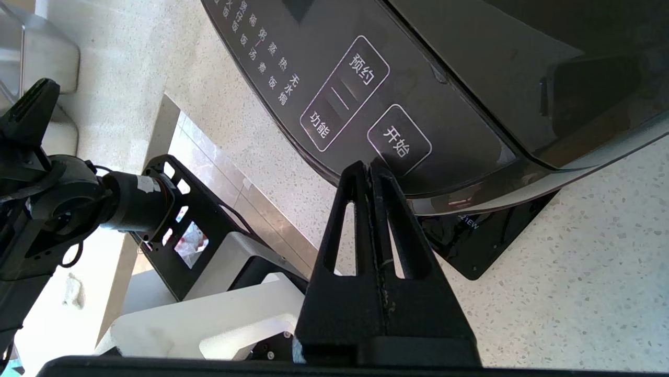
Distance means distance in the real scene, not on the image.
How far would I have to move to get from the point at column 196, row 135 to the point at column 52, row 333 in a straight line? Tell me briefly. -> 855 mm or so.
Give me the range from the camera to the point at column 196, row 135. Tell me briefly. -> It's about 541 mm away.
Of the point at column 52, row 333 and the point at column 591, row 221, which sits deeper in the scene? Tell me briefly. -> That would be the point at column 52, row 333.
Please report the distance between the lens and the point at column 74, row 322. Tell me briefly. -> It's roughly 863 mm from the lens.
Give the 3D distance separating the point at column 74, row 322 and the point at column 173, row 179. Tell me briefly. -> It comes to 618 mm.
is the point at column 173, row 179 behind the point at column 350, row 117 depth-wise -> Yes.
How far is the point at column 568, row 344 from me, looking through this camera? Tell me briefly. -> About 260 mm from the camera.
